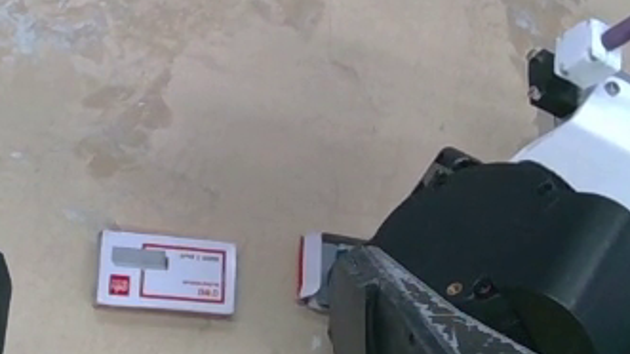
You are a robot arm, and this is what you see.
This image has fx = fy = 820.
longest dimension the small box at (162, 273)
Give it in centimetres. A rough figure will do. 7
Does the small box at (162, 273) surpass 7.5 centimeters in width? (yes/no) no
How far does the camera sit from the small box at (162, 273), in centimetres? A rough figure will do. 40
